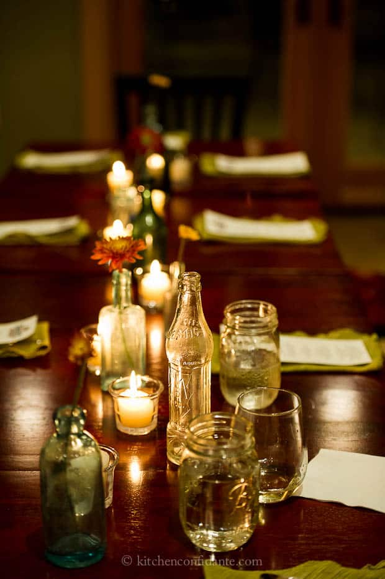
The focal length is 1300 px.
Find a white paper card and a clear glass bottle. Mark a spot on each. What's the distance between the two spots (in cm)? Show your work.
White paper card: at (256, 228), depth: about 254.7 cm
Clear glass bottle: at (188, 364), depth: about 159.1 cm
Offset in the image plane: about 25.0 cm
Depth offset = 254.7 - 159.1 = 95.6 cm
Straight-line distance = sqrt(offset in the image plane^2 + depth offset^2) = sqrt(25.0^2 + 95.6^2) = 98.8 cm
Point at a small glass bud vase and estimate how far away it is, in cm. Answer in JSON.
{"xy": [72, 492], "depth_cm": 134.9}
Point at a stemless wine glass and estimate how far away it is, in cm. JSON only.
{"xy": [276, 440], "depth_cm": 146.7}
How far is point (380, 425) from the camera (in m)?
1.646
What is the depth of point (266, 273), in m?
2.269
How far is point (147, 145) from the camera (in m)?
2.668
